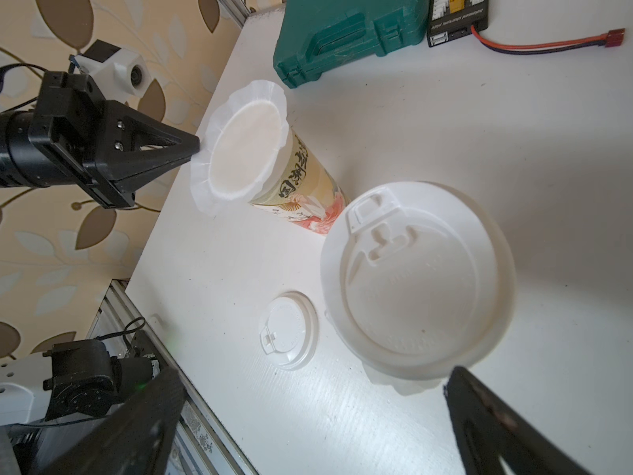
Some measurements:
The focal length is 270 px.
What lateral offset separates the black connector board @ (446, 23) from the gripper's fingertips?
Answer: Right by 17.0cm
Fingertips to the lid @ (417, 263): how far?
Answer: About 6.7cm
Does the robot need to move its hand up or down, as its camera sees things, to point at the black connector board?
Answer: Up
